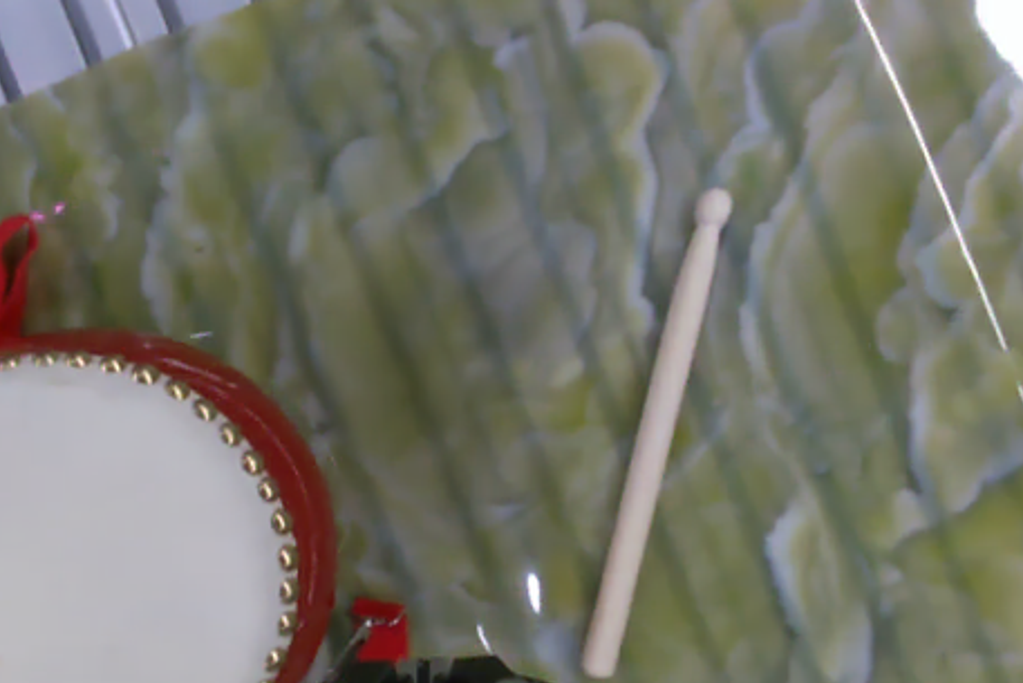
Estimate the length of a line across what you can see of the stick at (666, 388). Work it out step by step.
True span ~ 22.7 cm
Edge pixels: (594, 678), (717, 189)
Apparent span = sqrt((717 - 594)**2 + (678 - 189)**2) = 504 px
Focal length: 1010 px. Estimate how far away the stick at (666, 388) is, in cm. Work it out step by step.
Distance = focal length * true span / apparent span = 1010 * 22.7 / 504 = 45.5 cm
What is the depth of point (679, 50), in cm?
45.6
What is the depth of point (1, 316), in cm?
44.8
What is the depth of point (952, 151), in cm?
45.8
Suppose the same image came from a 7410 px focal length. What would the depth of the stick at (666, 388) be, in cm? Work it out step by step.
Distance = focal length * true span / apparent span = 7410 * 22.7 / 504 = 333.7 cm
